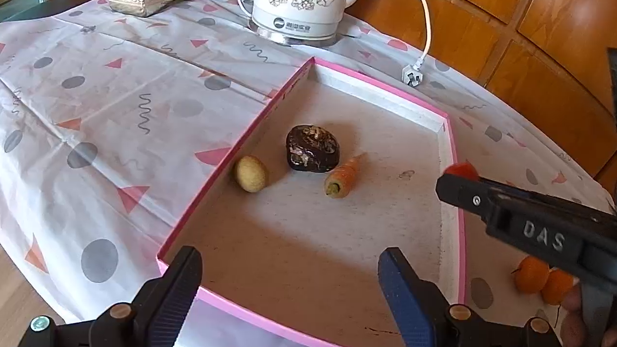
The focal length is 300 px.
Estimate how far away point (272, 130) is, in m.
0.276
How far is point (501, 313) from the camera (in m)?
0.191
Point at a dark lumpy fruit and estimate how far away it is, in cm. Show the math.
Location: (311, 148)
Endpoints: (286, 148), (339, 148)
Size in pixels = 339 - 286 = 53 px
True size: about 4.4 cm
Distance = focal length * true size / size in pixels = 300 * 4.4 / 53 = 24.9 cm
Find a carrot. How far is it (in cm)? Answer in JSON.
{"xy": [341, 179], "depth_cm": 22.2}
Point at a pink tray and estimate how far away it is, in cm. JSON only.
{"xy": [290, 256], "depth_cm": 19.4}
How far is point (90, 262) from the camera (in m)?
0.160
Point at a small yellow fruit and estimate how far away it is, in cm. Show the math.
Location: (252, 176)
Endpoints: (237, 161), (264, 187)
Size in pixels = sqrt((264 - 237)^2 + (187 - 161)^2) = 37 px
True size: about 2.6 cm
Distance = focal length * true size / size in pixels = 300 * 2.6 / 37 = 21.1 cm
